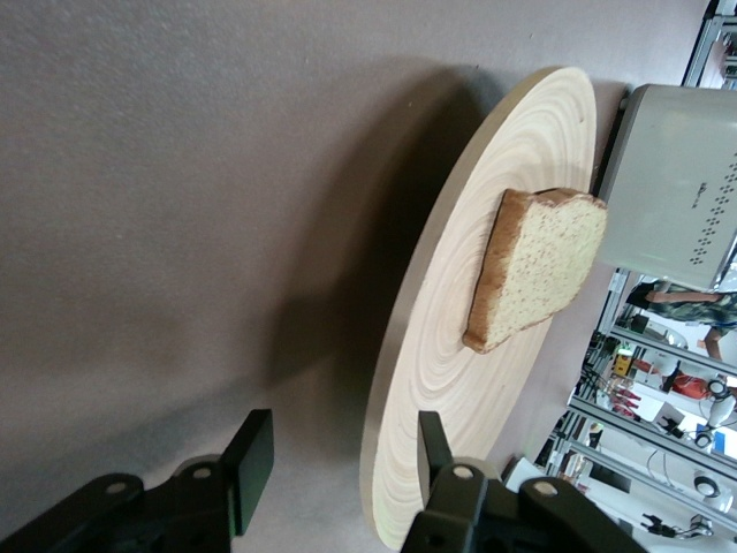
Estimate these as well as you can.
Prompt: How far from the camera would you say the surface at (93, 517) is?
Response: About 9.8 centimetres

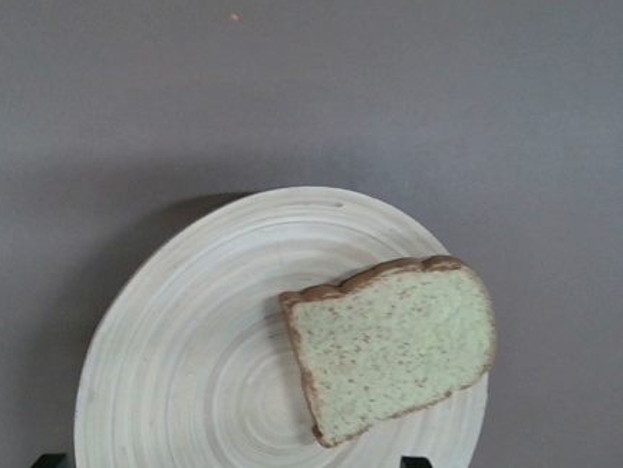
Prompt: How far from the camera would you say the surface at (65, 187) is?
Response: About 32.4 centimetres

